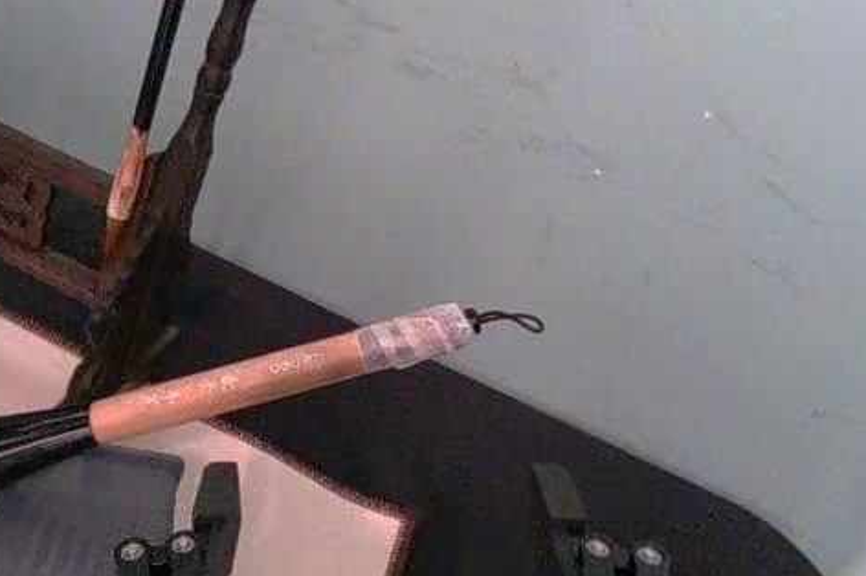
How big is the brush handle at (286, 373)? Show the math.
True size ≈ 11.5 cm
Opposite edges: (93, 427), (469, 323)
Apparent size = √((469 − 93)² + (427 − 323)²) = 390 px
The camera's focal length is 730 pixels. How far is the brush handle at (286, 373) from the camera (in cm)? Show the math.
Depth = focal length × true size / apparent size = 730 × 11.5 / 390 = 21.5 cm
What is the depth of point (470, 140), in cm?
42.9
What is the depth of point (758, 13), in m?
0.366
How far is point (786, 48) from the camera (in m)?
0.367
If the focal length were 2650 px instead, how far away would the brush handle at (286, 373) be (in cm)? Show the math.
Depth = focal length × true size / apparent size = 2650 × 11.5 / 390 = 78.1 cm
